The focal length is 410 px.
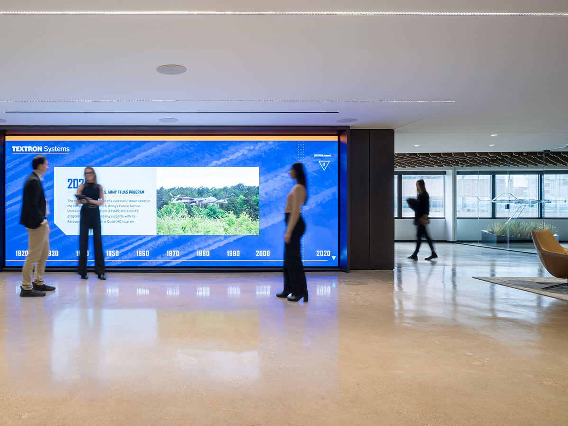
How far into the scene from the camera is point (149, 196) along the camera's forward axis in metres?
7.17

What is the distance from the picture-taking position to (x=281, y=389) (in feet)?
7.63

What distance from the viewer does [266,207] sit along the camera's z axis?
7.28 metres

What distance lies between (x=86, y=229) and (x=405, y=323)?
15.9 ft

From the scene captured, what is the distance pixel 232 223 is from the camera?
7263 mm

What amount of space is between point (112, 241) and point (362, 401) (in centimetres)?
596

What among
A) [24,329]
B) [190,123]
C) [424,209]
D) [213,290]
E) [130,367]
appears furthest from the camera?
[424,209]

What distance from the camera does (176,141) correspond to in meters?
7.24

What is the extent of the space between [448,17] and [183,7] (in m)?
2.00

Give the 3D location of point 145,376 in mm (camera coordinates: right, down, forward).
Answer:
(-845, 996, 2480)

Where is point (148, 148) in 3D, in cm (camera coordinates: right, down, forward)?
(-240, -113, 721)

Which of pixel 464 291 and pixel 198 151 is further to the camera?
pixel 198 151

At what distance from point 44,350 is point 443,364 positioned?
278 centimetres

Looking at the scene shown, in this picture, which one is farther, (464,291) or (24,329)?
(464,291)

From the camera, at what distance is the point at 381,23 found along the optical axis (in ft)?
10.8

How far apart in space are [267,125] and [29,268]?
166 inches

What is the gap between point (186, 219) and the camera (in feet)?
23.6

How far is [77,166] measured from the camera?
7.07 metres

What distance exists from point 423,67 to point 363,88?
863 mm

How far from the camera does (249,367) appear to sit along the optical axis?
266 cm

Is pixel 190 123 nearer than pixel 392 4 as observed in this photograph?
No

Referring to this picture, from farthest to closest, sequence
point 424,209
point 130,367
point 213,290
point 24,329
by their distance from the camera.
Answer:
point 424,209 > point 213,290 > point 24,329 > point 130,367

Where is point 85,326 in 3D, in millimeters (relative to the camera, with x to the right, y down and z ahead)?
(-1737, 990, 3544)
